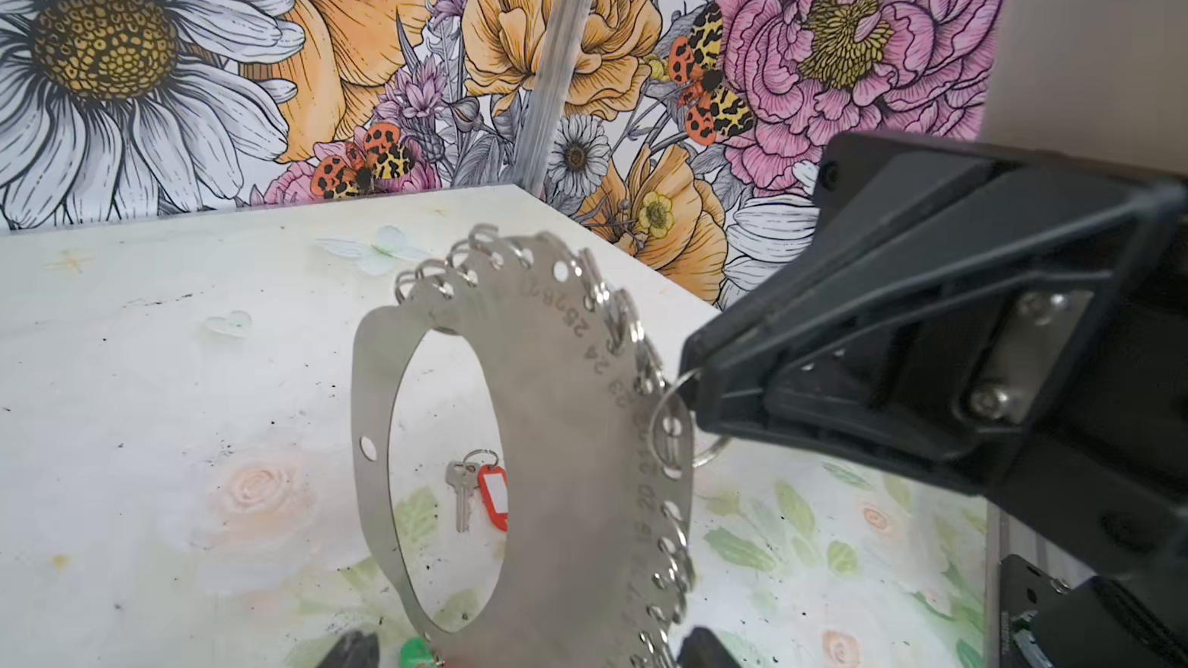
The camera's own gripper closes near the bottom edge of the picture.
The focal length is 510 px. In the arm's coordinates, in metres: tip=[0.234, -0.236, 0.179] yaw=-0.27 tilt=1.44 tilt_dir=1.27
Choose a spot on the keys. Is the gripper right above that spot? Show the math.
Keys: pixel (462, 477)
Going straight down, the gripper lands: below the image
Gap right in the image ≈ -0.001 m
Gap up in the image ≈ 0.197 m
Image right, in the arm's axes = (cos(yaw), sin(yaw)) = (cos(-0.27), sin(-0.27)) = (0.964, -0.267)
Image up, in the arm's axes = (-sin(yaw), cos(yaw)) = (0.267, 0.964)
Move = gap right · image right + gap up · image up = -0.001 · (0.964, -0.267) + 0.197 · (0.267, 0.964) = (0.052, 0.190) m
Target = tip + move = (0.234, -0.236) + (0.052, 0.190) = (0.286, -0.046) m
Distance to move = √(0.052² + 0.190²) = 0.197 m
Lined up (within 0.02 m)? 0.197 ≥ 0.02, so no
